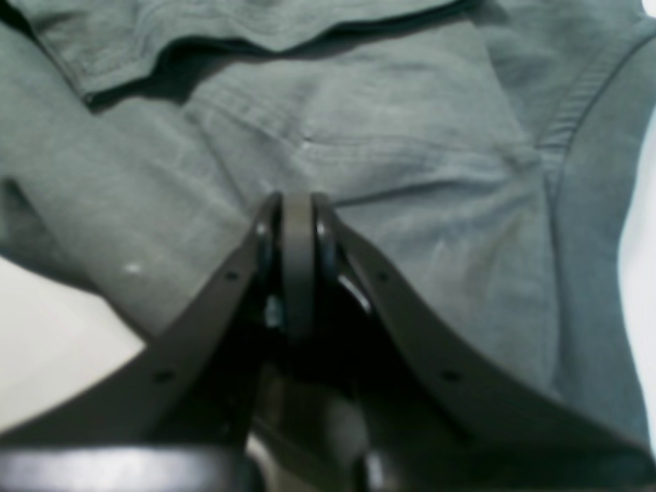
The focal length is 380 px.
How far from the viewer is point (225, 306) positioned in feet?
0.238

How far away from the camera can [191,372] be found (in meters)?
0.057

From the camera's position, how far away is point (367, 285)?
80 mm

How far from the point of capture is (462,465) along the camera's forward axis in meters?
0.039

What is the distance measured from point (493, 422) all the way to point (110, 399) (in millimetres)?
52

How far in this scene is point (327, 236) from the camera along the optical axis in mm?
95

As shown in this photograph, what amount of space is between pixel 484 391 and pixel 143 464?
1.81 inches

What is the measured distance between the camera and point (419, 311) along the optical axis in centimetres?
7.4

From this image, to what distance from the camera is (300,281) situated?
9.4 cm

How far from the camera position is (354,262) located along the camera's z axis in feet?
0.286

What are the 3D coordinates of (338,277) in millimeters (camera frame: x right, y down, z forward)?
(2, 8, 91)

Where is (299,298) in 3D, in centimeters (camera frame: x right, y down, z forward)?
(-0.7, 1.3, 9.5)

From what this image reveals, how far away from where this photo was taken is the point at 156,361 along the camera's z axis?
59 mm

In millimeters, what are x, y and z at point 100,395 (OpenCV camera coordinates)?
(-32, 21, 51)

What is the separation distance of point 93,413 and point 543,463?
5.4 cm

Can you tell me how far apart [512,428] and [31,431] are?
6.2 cm
